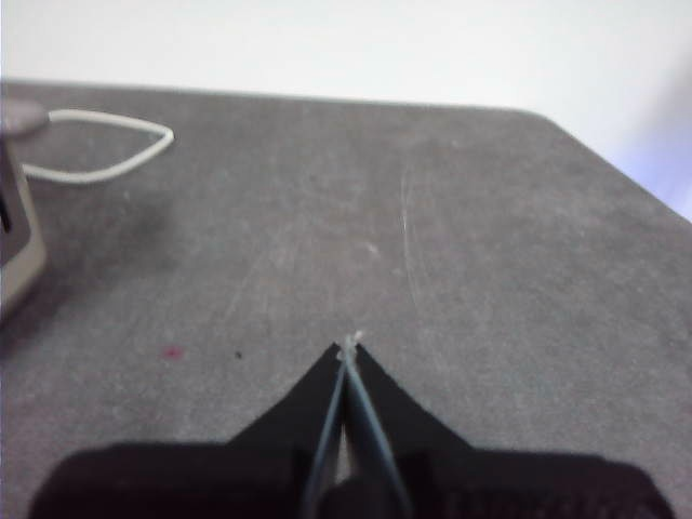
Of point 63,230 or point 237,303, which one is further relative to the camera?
point 63,230

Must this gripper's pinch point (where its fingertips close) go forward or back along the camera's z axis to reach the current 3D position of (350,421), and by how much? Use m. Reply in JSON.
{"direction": "back", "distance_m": 0.020}

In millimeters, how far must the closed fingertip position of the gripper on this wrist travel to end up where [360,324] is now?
185

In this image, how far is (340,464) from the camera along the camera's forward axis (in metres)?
0.232

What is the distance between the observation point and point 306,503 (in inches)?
2.91

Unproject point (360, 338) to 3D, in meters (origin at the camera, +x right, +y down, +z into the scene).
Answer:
(0.004, 0.051, 0.307)

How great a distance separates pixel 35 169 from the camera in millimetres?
436

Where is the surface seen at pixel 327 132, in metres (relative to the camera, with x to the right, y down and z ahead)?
(-0.034, -0.158, 0.611)

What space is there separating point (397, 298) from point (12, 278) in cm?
23.2

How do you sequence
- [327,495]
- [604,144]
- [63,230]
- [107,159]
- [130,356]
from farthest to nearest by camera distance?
[604,144] → [107,159] → [63,230] → [130,356] → [327,495]

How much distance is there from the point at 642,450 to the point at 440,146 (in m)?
0.427

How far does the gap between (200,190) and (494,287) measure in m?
0.273

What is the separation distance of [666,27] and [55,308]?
83.7 cm

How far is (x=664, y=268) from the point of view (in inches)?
16.20

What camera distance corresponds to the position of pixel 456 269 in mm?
382

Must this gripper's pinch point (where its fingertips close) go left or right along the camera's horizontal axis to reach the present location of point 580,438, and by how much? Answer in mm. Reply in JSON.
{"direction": "right", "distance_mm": 120}

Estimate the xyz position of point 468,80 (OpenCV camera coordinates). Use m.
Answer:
(0.171, -0.266, 0.733)

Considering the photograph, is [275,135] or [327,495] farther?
[275,135]

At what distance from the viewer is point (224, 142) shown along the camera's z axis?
21.63 inches

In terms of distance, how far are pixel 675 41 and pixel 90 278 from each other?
82.6 centimetres

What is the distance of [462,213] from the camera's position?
0.463 meters

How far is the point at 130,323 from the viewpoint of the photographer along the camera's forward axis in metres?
0.296

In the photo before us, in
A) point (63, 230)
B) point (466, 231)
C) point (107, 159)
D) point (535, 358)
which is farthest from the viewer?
point (107, 159)

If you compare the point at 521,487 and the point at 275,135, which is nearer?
the point at 521,487

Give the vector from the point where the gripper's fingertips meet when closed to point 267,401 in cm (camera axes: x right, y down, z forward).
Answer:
(-4.6, 5.1, 12.6)

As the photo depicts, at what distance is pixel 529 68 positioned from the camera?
0.728 m

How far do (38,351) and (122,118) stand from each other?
39.0 centimetres
